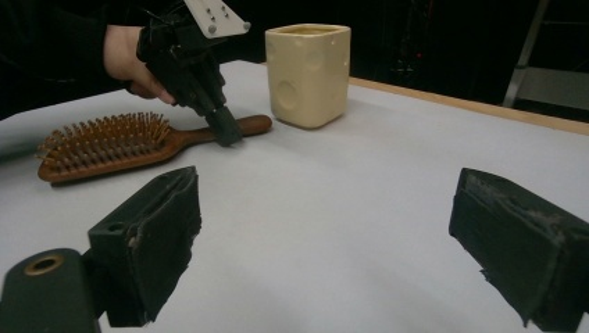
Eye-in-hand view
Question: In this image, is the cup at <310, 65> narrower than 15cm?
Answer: yes

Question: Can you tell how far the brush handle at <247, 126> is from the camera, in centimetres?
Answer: 35.5cm

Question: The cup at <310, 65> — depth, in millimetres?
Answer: 324mm

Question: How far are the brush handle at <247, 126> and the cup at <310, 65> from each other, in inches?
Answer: 3.9in

